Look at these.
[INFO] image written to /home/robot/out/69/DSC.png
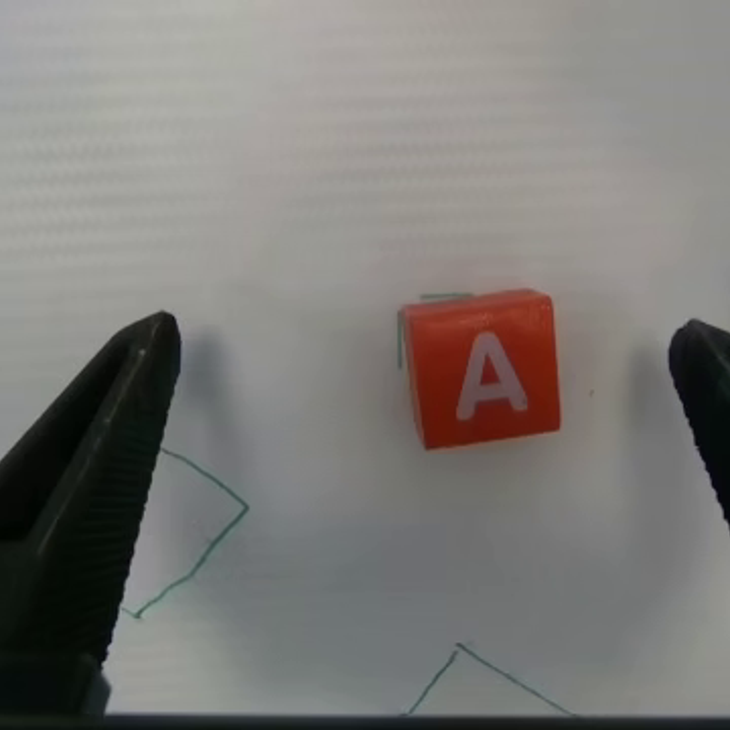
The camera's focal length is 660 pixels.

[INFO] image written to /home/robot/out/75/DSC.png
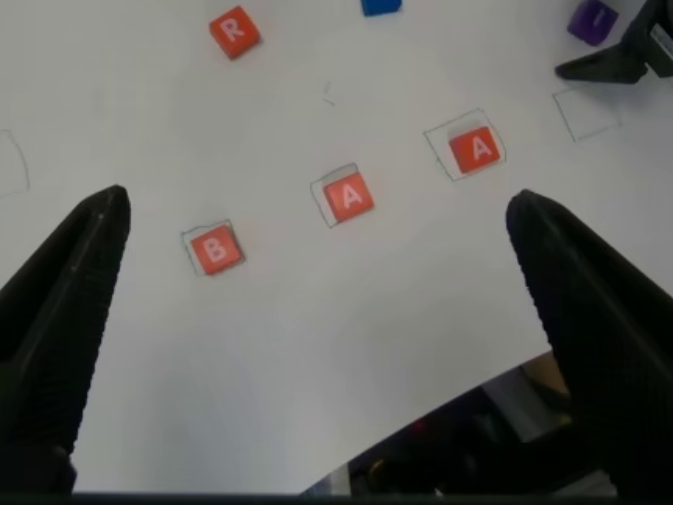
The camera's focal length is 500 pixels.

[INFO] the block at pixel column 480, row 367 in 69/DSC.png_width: 3.1cm.
